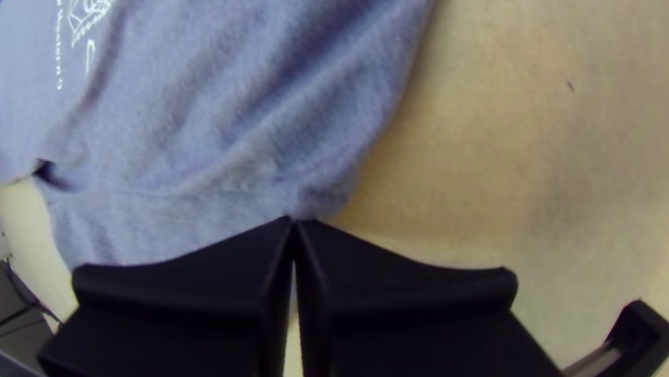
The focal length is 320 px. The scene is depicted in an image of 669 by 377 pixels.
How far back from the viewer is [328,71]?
3.57 inches

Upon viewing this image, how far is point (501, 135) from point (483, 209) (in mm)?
25

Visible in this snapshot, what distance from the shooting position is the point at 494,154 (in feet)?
0.306

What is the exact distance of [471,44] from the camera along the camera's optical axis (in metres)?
0.083

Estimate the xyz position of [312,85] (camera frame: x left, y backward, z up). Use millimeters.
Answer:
(6, -93, 31)

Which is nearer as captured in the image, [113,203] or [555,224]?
[555,224]

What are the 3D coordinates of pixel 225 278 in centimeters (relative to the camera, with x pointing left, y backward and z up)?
(1.8, -4.9, -1.5)

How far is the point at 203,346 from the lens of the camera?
3.6 centimetres

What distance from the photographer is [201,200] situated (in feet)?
0.400

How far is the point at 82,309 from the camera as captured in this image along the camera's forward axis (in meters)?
0.035

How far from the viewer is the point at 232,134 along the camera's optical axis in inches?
4.24

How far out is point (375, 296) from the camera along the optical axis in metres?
0.042

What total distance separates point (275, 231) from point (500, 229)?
76 mm

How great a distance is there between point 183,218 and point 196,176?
2.5 cm

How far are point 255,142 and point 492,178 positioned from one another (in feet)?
0.262

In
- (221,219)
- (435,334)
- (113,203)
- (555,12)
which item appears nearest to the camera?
(435,334)

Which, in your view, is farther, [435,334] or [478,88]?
[478,88]

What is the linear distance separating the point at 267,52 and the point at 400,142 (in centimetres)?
5.1

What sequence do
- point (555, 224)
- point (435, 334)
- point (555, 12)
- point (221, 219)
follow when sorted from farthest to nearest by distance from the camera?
point (221, 219), point (555, 224), point (555, 12), point (435, 334)

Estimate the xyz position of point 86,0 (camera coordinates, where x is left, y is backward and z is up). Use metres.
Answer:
(0.136, -0.111, 0.100)

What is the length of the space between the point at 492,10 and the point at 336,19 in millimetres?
50

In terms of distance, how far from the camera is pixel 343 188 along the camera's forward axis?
0.103m

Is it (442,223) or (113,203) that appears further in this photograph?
(113,203)
